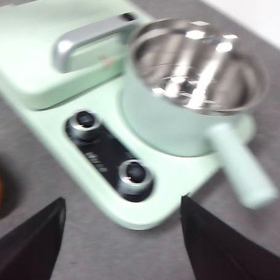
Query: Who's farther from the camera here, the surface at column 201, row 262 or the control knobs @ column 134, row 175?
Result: It would be the control knobs @ column 134, row 175.
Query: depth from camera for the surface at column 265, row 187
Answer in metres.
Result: 0.259 metres from the camera.
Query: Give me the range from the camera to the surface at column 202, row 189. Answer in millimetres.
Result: It's 391 millimetres away.
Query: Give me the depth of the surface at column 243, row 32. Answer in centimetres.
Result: Looks like 67.1 centimetres.
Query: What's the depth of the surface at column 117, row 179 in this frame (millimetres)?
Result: That's 303 millimetres.
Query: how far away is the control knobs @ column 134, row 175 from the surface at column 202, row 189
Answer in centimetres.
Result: 13.8 centimetres
